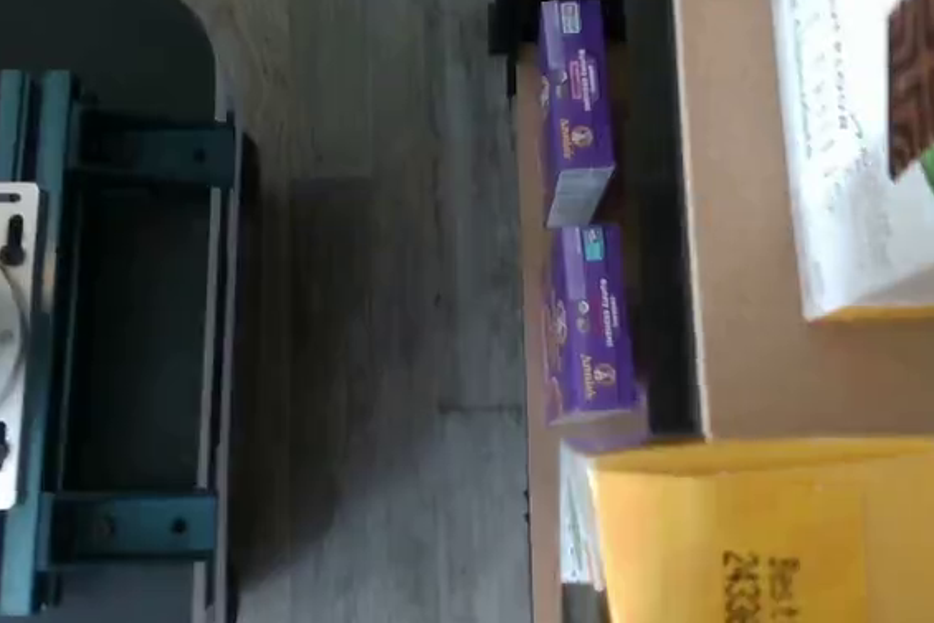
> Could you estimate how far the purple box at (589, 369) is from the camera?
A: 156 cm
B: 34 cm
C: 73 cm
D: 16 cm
C
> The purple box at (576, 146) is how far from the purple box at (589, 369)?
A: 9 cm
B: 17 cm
B
